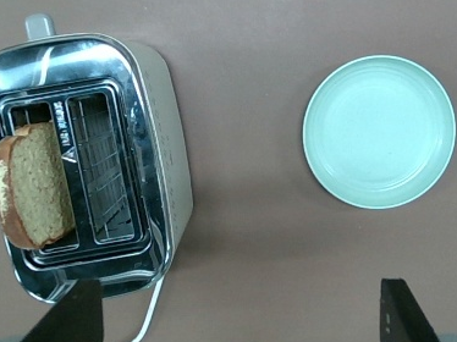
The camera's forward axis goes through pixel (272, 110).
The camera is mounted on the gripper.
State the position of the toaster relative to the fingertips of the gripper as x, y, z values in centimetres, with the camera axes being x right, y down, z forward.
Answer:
(-14.1, -8.1, 26.1)
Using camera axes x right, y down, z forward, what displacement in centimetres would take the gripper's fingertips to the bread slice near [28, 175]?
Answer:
(-20.1, -0.6, 24.3)
